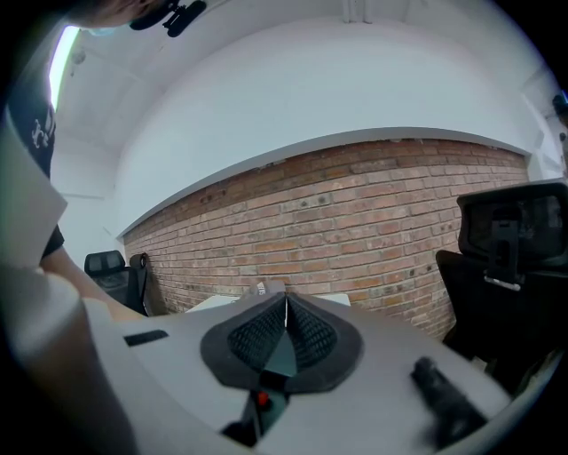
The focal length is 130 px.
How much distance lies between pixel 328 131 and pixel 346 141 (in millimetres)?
113

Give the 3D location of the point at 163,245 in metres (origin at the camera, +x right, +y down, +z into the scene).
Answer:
(-1.124, 0.163, 0.985)

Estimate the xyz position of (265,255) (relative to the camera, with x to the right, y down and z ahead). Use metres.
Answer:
(-0.101, 0.142, 0.679)

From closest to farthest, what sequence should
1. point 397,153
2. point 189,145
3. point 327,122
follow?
point 327,122 < point 397,153 < point 189,145

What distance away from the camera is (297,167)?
625 mm

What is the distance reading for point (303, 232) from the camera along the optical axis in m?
0.626

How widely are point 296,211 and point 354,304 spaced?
0.537 meters

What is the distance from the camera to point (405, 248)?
50.1 cm

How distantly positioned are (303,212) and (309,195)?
0.292ft

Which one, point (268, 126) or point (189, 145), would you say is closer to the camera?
point (268, 126)

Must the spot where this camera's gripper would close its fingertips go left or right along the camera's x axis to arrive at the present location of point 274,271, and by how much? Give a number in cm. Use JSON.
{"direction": "left", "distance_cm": 4.8}

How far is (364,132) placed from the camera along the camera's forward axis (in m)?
0.437

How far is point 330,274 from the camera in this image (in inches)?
23.46

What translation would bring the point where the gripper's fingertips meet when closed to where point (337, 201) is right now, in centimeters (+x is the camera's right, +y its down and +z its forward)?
(24.5, -17.5, 47.5)

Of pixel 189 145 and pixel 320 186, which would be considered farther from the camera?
pixel 189 145

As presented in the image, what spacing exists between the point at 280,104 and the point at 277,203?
0.484 m

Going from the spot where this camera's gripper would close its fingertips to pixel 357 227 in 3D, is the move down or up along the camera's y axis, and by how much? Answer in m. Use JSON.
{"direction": "up", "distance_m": 0.057}

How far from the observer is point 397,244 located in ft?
1.681

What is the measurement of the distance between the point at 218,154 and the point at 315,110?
505mm

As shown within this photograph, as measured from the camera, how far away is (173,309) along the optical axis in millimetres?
998

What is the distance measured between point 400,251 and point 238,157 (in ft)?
2.863

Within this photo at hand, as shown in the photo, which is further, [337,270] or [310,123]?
[337,270]

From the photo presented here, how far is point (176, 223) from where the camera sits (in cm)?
90.5

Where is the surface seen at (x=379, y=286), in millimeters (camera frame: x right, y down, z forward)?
(448, 279, 534)

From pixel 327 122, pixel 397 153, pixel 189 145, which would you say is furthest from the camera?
pixel 189 145

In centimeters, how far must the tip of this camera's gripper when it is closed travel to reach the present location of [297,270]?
55.7

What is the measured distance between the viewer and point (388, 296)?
1.708ft
